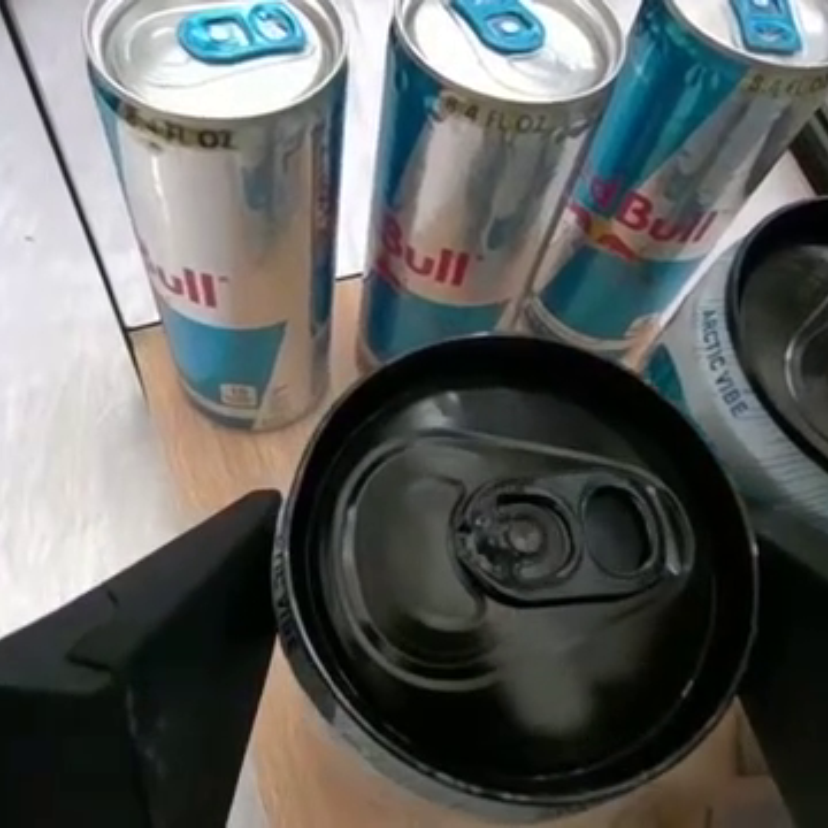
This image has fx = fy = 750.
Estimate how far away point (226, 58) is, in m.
0.15
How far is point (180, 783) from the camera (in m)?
0.07
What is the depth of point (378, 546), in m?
0.09
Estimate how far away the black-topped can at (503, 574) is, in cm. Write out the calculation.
Physical size ≈ 5.5 cm
Opposite edges: (290, 499), (743, 660)
Apparent size = √((743 − 290)² + (660 − 499)²) = 481 px
Depth = focal length × physical size / apparent size = 750 × 5.5 / 481 = 8.6 cm
